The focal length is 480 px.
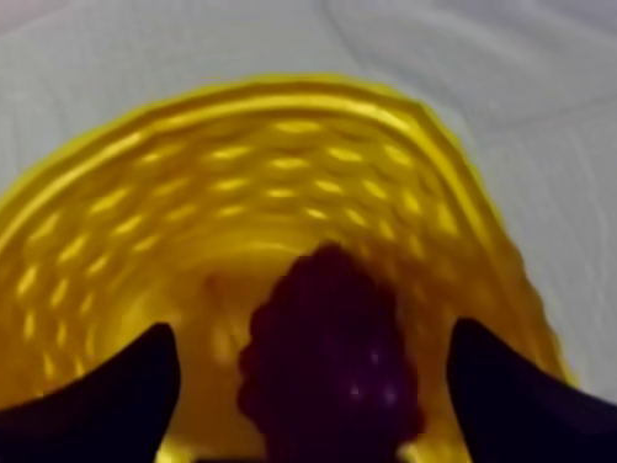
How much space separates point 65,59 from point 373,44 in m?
0.211

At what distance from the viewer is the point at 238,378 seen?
0.696ft

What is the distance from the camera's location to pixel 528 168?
277mm

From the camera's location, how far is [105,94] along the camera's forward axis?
0.275 meters

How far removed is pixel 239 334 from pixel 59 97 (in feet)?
0.645

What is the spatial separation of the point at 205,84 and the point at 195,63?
0.020 meters

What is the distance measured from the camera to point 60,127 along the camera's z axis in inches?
10.49

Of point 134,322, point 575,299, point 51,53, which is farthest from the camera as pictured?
point 51,53

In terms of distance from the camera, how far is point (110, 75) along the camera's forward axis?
0.280 metres

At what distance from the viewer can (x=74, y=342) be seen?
0.587ft

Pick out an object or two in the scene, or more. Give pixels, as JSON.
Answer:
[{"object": "yellow latticed plastic basket", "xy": [214, 161]}]

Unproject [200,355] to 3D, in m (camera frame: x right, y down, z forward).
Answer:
(-0.051, 0.057, 0.214)

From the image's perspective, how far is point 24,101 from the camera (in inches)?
10.70

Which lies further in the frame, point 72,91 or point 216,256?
point 72,91

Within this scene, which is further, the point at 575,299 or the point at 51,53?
the point at 51,53

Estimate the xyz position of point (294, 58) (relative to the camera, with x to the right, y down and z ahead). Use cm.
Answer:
(-0.9, -11.0, 29.1)

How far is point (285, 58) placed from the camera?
0.290 meters

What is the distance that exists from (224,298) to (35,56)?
231mm
